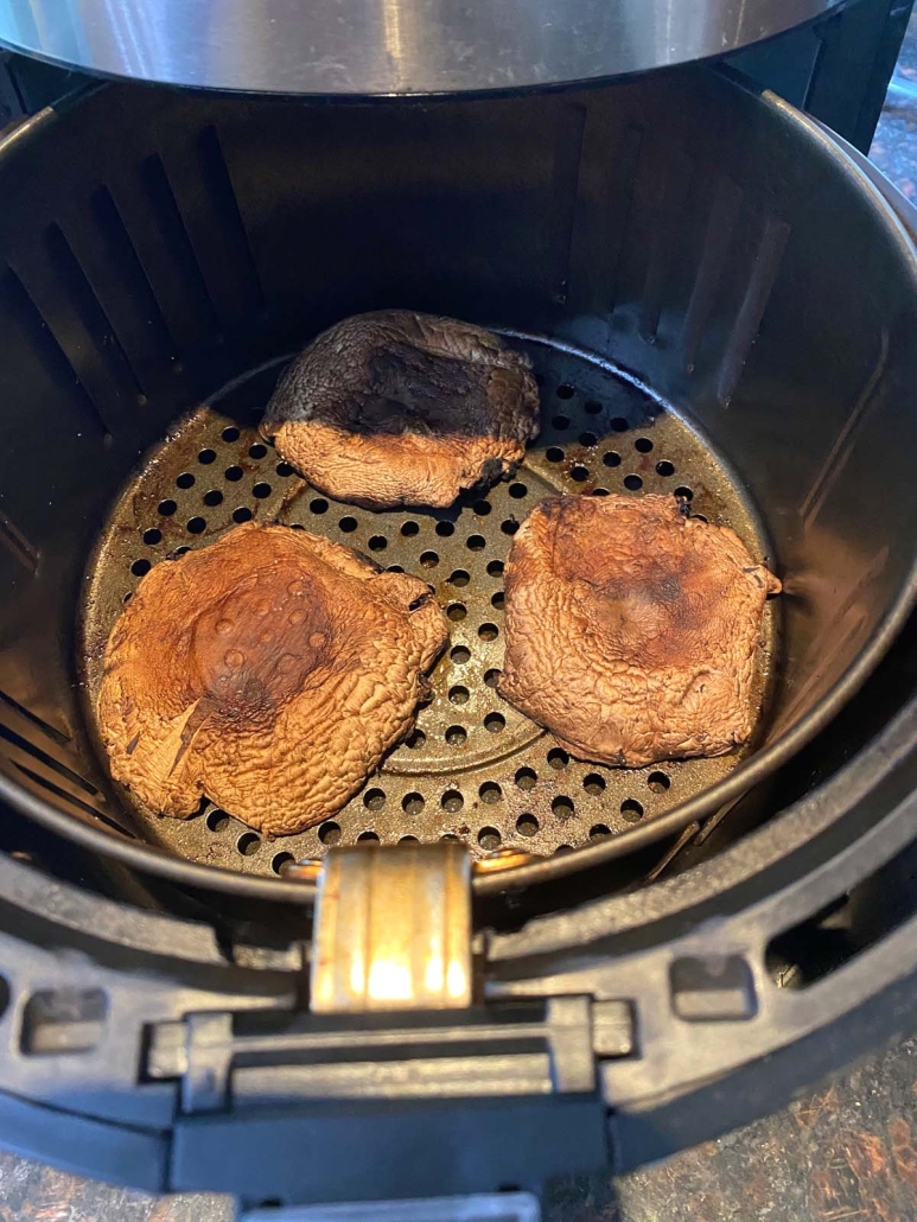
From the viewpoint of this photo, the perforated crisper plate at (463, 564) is 343 millimetres away.
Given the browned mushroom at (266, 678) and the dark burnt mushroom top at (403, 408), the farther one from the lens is the dark burnt mushroom top.
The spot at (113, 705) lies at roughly 312 millimetres from the camera.
